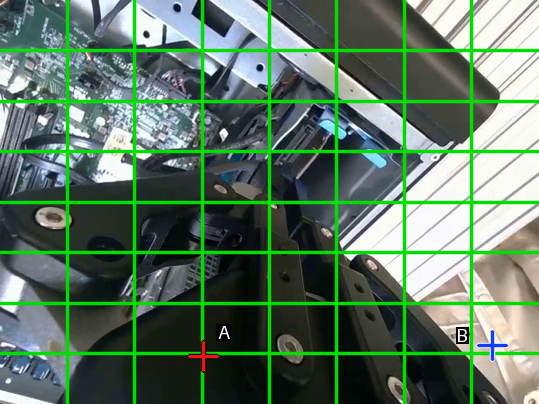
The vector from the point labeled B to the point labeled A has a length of 64.8 cm.
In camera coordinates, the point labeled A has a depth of 6.2 cm.
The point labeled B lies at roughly 54.3 cm from the camera.
